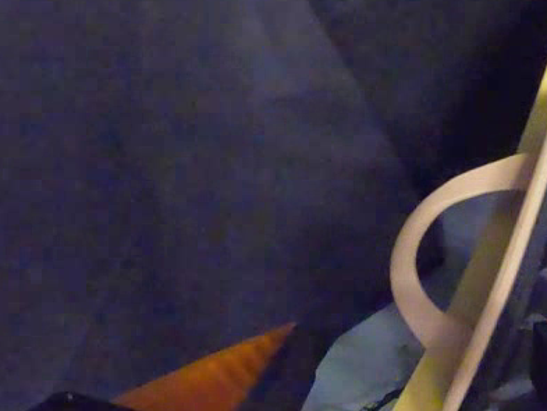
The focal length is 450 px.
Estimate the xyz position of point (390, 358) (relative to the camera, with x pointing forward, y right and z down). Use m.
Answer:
(1.016, 0.250, 0.428)

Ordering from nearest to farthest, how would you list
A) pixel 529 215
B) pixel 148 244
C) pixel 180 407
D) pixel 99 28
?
1. pixel 180 407
2. pixel 529 215
3. pixel 99 28
4. pixel 148 244

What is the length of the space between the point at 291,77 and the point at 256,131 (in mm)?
87

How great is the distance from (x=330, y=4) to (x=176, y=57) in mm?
221

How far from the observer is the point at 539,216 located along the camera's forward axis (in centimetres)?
21.1

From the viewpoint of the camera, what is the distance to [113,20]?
1.307ft

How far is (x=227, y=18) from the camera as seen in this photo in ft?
1.48

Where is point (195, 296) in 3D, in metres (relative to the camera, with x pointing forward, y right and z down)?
(0.677, -0.127, 0.157)

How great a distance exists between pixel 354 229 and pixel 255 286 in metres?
0.21

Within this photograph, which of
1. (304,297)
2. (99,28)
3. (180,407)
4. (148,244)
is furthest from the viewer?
(304,297)

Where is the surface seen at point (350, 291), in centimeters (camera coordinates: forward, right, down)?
(92.4, 14.9, 20.6)

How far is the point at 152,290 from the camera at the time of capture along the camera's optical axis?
617 millimetres

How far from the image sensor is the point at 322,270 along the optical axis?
81.9 centimetres

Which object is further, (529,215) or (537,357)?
(529,215)

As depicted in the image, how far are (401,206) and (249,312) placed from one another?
1.155ft

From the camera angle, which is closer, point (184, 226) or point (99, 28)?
point (99, 28)

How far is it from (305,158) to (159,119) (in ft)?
0.73

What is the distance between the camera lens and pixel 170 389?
11.1 centimetres

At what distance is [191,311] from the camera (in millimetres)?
691

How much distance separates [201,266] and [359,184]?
11.32 inches

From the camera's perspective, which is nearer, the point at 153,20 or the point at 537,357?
the point at 537,357

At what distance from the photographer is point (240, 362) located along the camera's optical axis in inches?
5.11

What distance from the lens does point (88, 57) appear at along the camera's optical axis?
40.6 centimetres
